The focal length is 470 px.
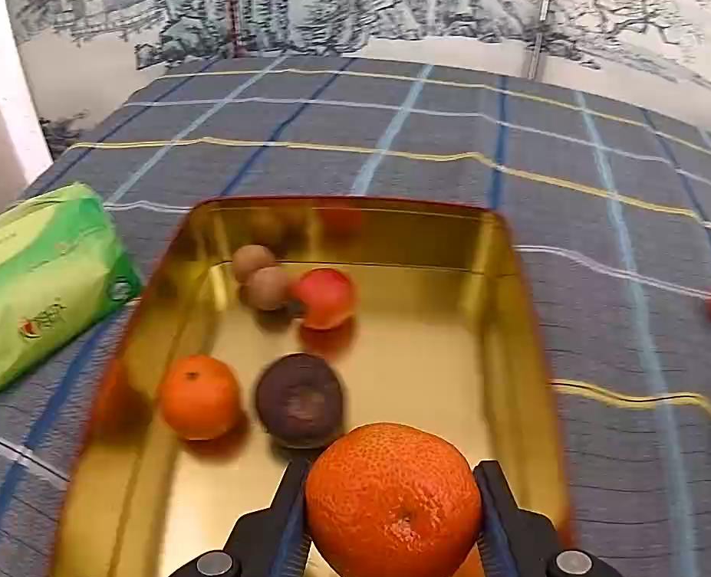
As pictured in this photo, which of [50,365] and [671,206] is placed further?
[671,206]

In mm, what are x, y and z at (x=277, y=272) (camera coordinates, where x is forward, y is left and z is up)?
(252, 42, 9)

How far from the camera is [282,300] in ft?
0.824

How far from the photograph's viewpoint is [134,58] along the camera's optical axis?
2.395 ft

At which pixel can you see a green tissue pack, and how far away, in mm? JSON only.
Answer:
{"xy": [31, 293], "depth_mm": 216}

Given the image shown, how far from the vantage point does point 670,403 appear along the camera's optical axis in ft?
0.699

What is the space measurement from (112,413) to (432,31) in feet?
2.354

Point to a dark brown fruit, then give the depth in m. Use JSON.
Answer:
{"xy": [299, 400], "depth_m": 0.191}

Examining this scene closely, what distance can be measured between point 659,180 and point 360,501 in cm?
46.1

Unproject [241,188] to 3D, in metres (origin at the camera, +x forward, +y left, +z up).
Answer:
(0.359, 0.090, 0.080)

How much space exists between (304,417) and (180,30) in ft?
2.538

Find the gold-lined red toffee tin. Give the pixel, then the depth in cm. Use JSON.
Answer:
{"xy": [475, 354], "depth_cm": 24.0}

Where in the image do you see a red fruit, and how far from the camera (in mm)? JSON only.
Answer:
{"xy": [326, 296], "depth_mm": 235}

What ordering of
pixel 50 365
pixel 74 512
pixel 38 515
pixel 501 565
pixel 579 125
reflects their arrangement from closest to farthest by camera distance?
pixel 501 565 → pixel 74 512 → pixel 38 515 → pixel 50 365 → pixel 579 125

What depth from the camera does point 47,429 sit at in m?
0.187

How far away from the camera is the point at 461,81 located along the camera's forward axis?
0.554 m

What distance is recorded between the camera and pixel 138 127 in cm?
47.0

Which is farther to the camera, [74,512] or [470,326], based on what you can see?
[470,326]

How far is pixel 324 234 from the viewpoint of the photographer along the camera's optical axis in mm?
272

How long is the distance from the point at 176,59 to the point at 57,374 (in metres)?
0.715

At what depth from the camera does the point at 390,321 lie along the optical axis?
0.256 m
